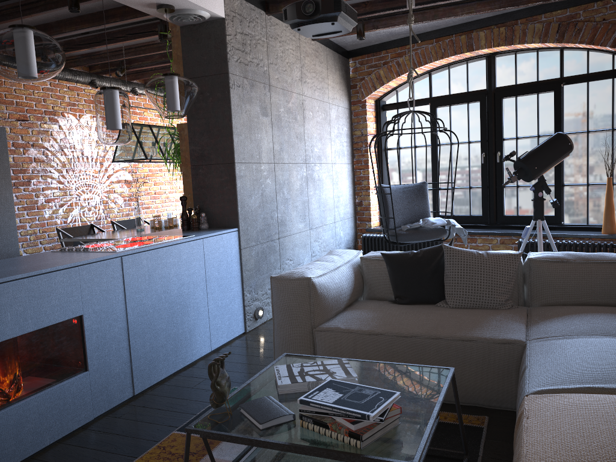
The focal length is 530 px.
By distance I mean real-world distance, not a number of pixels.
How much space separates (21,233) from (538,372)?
17.9 ft

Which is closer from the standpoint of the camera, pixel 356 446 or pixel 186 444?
pixel 356 446

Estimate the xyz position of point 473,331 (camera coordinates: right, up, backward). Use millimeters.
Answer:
(847, -494, -2725)

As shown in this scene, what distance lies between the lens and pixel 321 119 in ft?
18.9

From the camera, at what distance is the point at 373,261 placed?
3.58 meters

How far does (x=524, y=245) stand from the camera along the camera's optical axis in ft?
15.6

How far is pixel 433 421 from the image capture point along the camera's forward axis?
1695 mm

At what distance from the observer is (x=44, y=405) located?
249 cm

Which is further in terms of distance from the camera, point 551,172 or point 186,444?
point 551,172

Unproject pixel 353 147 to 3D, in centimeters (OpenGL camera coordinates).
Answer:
(58, 111, -676)

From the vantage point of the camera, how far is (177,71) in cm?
436

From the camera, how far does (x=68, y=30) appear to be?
4.77m

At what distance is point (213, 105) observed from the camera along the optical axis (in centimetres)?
409

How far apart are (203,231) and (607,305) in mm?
2708

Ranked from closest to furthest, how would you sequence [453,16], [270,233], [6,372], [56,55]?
[6,372] → [56,55] → [270,233] → [453,16]

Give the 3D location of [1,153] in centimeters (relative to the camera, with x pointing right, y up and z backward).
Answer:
(-276, 73, -481)

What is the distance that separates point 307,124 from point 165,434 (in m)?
3.56

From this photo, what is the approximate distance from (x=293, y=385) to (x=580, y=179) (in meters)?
42.4

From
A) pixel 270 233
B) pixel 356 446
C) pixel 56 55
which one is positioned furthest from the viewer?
pixel 270 233

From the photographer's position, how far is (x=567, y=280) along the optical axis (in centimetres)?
308

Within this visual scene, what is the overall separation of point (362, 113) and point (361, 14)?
1909 millimetres

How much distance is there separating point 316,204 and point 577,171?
3909 centimetres

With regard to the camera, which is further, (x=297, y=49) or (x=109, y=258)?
(x=297, y=49)
